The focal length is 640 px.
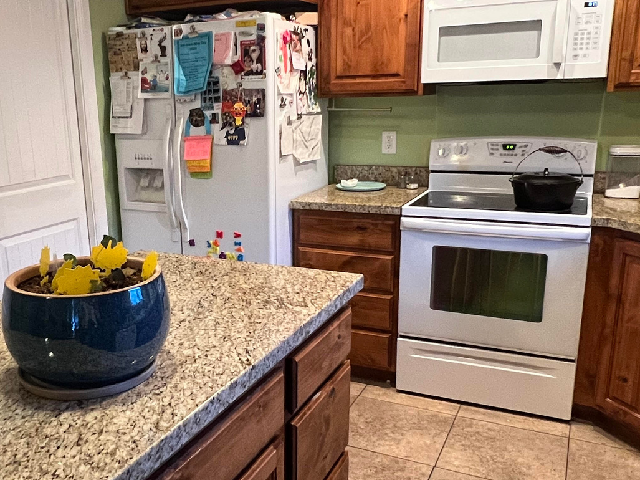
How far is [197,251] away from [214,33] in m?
0.98

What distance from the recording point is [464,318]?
2829 millimetres

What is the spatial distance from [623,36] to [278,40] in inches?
53.5

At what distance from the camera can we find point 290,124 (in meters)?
2.91

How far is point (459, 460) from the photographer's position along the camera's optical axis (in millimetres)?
2495

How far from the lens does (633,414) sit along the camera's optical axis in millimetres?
2601

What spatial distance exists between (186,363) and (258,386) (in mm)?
166

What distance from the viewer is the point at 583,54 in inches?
108

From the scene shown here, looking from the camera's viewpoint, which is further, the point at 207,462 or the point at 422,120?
the point at 422,120

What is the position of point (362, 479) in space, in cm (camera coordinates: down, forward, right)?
(87, 236, 15)

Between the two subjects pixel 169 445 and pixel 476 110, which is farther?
pixel 476 110

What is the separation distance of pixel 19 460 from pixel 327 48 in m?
2.66

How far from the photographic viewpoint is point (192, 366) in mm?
1120

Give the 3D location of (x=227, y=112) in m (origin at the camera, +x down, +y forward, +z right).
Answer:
(-0.55, 2.75, -0.41)

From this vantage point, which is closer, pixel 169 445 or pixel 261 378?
pixel 169 445

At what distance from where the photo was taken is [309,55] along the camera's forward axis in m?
3.06

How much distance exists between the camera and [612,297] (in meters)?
2.61

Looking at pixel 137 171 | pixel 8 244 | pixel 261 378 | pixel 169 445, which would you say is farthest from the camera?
pixel 137 171

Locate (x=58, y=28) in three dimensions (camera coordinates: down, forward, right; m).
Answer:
(-0.92, 2.70, -1.15)

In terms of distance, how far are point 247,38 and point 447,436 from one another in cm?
182

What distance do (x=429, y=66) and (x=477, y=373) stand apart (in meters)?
1.36

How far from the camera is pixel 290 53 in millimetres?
2838

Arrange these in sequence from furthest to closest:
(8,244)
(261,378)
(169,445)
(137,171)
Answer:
1. (137,171)
2. (8,244)
3. (261,378)
4. (169,445)
